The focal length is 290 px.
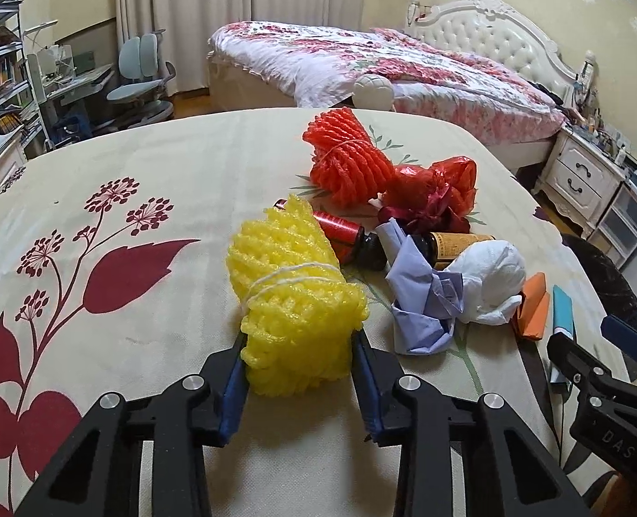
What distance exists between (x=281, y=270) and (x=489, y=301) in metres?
0.107

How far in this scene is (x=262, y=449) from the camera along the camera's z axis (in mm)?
97

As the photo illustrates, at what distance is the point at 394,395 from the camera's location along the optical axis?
0.074m

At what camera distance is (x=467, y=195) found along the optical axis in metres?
0.186

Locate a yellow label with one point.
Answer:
(446, 247)

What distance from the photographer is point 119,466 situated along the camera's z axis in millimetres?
42

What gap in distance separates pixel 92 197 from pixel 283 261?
0.742 ft

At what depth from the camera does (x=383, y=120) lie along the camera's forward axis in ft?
1.104

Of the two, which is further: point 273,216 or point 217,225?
point 217,225

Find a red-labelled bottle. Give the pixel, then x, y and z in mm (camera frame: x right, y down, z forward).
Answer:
(349, 233), at (17, -13, 153)

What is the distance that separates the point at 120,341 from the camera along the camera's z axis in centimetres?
12.0

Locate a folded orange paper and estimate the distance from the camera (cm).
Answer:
(535, 307), 14.3 cm

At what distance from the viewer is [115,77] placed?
5.343ft

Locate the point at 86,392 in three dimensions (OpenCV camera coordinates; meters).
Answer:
(-0.117, 0.069, 0.097)

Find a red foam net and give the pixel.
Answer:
(347, 159)

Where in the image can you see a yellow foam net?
(293,293)

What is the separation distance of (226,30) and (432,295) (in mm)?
1962

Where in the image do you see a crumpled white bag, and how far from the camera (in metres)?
(493,279), 0.125 metres

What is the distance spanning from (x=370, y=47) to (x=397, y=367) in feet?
4.578

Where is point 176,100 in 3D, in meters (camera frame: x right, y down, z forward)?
(-1.318, -1.499, 2.169)

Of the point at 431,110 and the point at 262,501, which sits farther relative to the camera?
the point at 431,110

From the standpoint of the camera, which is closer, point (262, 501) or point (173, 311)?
point (262, 501)

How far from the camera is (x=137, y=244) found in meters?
0.166
